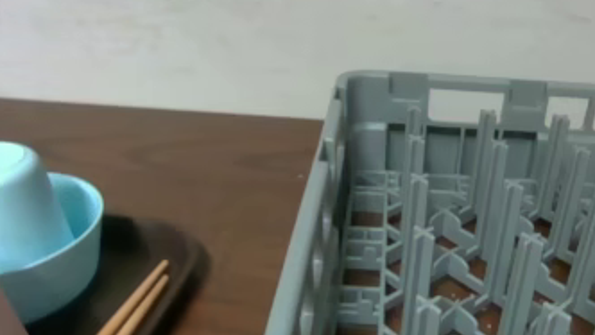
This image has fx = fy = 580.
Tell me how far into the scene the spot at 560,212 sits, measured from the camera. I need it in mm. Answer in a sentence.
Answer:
The spot at 560,212 has a depth from the camera of 378 millimeters.
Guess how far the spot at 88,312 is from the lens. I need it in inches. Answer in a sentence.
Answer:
The z-distance from the camera to the spot at 88,312 is 13.9 inches.
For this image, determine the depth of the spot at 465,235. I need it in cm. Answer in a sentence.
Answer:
The spot at 465,235 appears at a camera distance of 39.2 centimeters.
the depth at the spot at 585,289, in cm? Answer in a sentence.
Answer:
The distance between the lens and the spot at 585,289 is 32.2 centimeters.
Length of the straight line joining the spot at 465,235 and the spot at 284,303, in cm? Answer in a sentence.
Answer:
The distance from the spot at 465,235 to the spot at 284,303 is 21.7 centimeters.
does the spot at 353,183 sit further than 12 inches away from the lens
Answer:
yes
